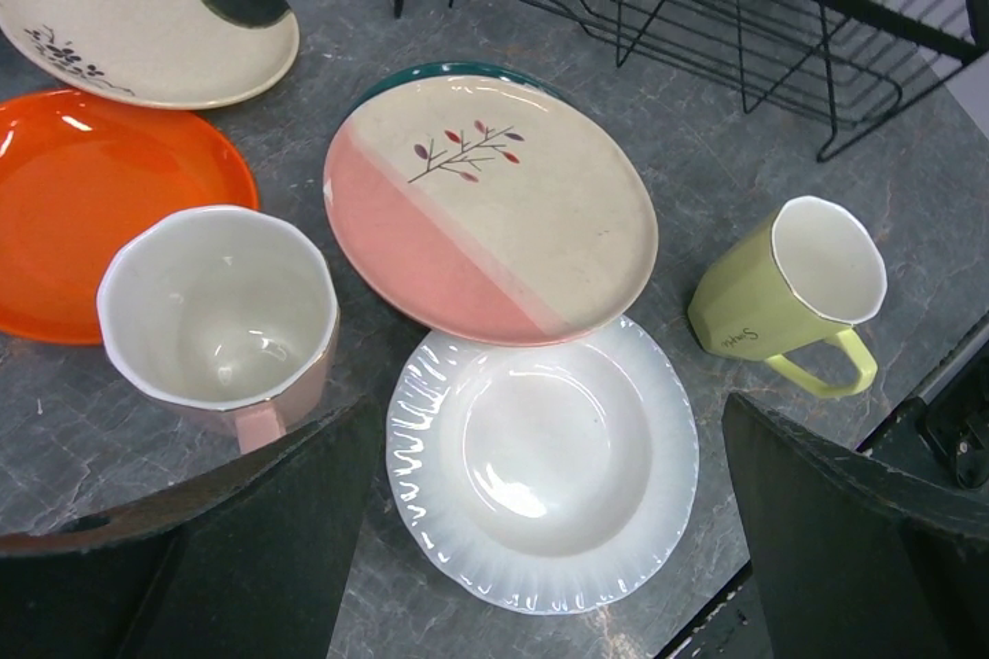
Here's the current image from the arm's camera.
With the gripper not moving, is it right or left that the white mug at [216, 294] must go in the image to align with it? Right
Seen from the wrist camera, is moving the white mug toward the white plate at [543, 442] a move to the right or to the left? Right
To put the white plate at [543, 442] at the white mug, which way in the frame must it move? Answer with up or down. Up
